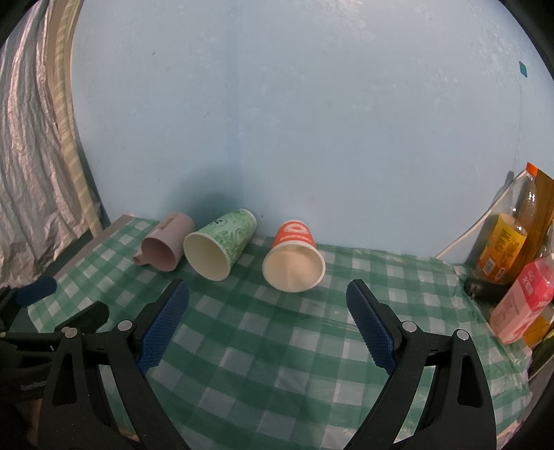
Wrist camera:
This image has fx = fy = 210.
Estimate the true distance between the spot at pixel x=297, y=241 and the spot at pixel x=286, y=136. (in cm) Use a full sentence.

Going straight from the spot at pixel x=297, y=241 to the spot at pixel x=286, y=136 covers 16.4 centimeters.

distance from camera to the spot at pixel x=286, y=136, in cm? Use a full sentence.

The camera's distance to the spot at pixel x=286, y=136 comes out to 31.7 centimeters.

Please tell me the depth of the spot at pixel x=385, y=288 as seen from the camera. (in cm) Use a full sentence.

From where the picture was taken, the spot at pixel x=385, y=288 is about 30.9 centimeters away.

From where this photo was taken, how far away is the spot at pixel x=297, y=241, in cm? Use a full sentence.

The spot at pixel x=297, y=241 appears at a camera distance of 29.0 centimeters.

Find the distance between the spot at pixel x=366, y=381 and the camera. (in cm) Use a full sentence.

Relative to the camera, the spot at pixel x=366, y=381 sits at a depth of 18.4 centimeters.

farther from camera: the spot at pixel x=237, y=199 or the spot at pixel x=210, y=344? Use a full sentence.

Of the spot at pixel x=237, y=199 and the spot at pixel x=210, y=344, the one with the larger depth is the spot at pixel x=237, y=199.

Checking: how far is the spot at pixel x=167, y=194 from my camera right now, in cm? Use a full sentence.

Measured from the camera, the spot at pixel x=167, y=194 is 43.9 centimeters away.

